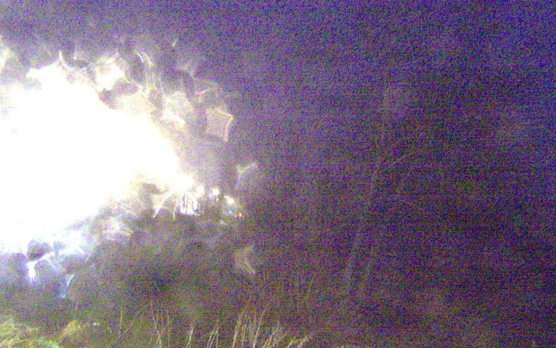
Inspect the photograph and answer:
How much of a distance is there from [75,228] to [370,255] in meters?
18.1

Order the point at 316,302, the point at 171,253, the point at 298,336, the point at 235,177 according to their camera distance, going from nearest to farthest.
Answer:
the point at 298,336 → the point at 316,302 → the point at 171,253 → the point at 235,177

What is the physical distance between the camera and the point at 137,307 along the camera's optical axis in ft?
76.9

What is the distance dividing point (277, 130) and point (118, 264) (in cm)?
4789

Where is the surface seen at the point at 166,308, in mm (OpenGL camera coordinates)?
(-5549, -6418, -24973)

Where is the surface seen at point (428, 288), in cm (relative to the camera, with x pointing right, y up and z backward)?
(863, -639, -3060)

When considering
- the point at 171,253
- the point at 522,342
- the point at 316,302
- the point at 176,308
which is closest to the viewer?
the point at 176,308

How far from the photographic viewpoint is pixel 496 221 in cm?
3694

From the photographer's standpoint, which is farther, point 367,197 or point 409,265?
point 409,265

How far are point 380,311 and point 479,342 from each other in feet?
17.2

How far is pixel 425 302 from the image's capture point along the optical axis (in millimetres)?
26837

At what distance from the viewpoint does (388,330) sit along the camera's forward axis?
25.5m

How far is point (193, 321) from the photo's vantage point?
22.7 m

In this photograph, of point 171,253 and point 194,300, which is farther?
point 171,253

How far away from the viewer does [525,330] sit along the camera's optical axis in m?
36.5

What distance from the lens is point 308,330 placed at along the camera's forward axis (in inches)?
910

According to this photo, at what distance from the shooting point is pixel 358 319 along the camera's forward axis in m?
25.3

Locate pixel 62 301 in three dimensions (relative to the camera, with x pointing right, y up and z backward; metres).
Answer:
(-8.72, -4.93, -19.94)

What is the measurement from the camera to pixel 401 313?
83.2ft

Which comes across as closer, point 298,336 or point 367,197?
point 298,336

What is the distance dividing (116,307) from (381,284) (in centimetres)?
1514

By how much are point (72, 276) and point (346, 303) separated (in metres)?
13.1

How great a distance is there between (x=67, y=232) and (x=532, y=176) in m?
25.5
